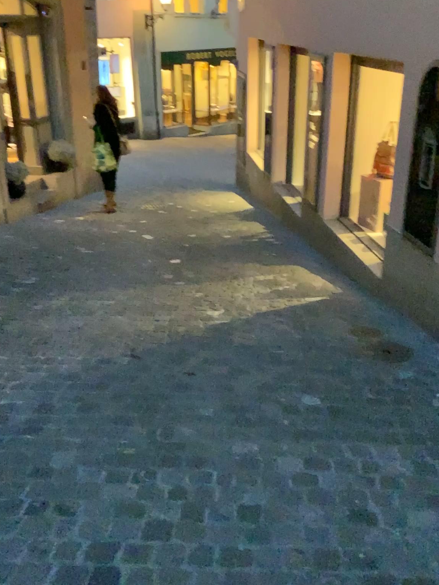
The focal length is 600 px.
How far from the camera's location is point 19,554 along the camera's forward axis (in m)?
1.93

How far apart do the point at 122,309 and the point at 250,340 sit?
106 centimetres

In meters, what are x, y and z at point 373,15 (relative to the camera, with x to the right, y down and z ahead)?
(1.08, -1.94, 4.15)

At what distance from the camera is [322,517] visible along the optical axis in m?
2.07

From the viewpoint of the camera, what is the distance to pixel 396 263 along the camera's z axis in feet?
13.5

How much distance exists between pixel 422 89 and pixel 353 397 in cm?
184

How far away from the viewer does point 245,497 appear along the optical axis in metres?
2.19

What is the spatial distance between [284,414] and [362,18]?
123 inches

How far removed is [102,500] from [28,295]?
2.68m

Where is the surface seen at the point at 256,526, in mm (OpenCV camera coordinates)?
(122, 770, 2040)

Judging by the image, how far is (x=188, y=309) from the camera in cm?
420

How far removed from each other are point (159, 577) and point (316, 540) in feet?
1.66

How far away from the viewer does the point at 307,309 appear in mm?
4162

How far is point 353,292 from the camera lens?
14.8 ft

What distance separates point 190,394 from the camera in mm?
2973

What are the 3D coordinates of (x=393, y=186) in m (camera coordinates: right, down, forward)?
(1.16, -0.71, 4.02)

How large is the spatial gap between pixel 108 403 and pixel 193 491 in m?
0.83

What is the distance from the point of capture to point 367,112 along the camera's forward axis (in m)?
4.08
